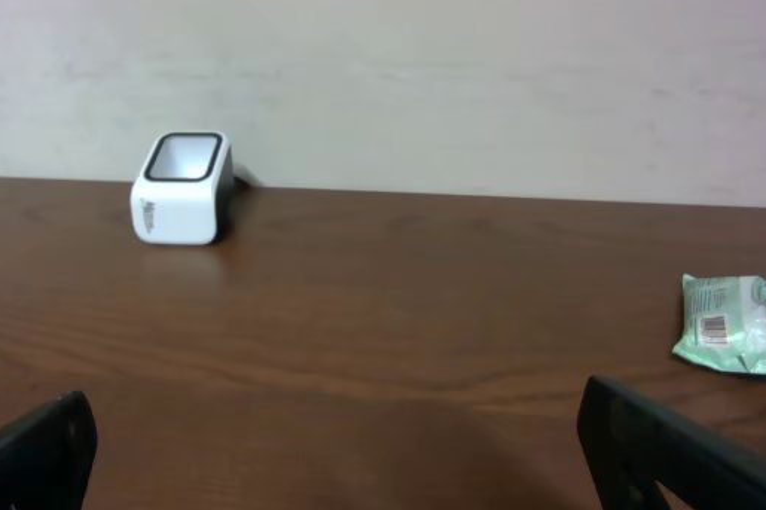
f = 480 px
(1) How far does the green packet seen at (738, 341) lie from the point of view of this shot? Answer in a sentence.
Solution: The distance between the lens and the green packet seen at (738, 341) is 0.333 m.
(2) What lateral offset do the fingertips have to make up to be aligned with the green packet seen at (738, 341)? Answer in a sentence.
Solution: To line the gripper up with the green packet seen at (738, 341), it needs to move 0.286 m to the right.
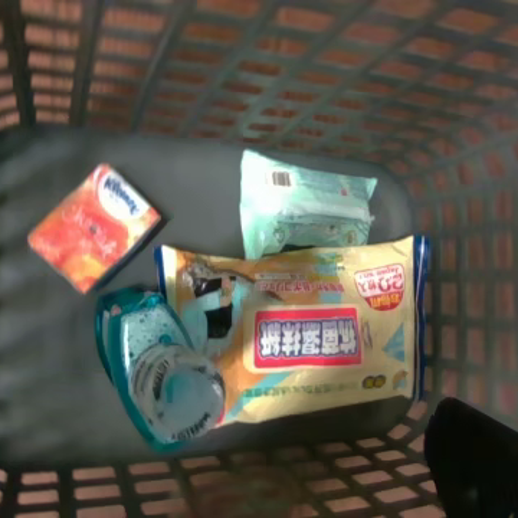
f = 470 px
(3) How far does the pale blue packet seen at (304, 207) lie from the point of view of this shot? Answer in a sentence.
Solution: The distance between the lens and the pale blue packet seen at (304, 207) is 0.350 m.
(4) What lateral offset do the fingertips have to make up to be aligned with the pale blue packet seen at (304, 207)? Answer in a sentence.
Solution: To line the gripper up with the pale blue packet seen at (304, 207), it needs to move 0.077 m to the right.
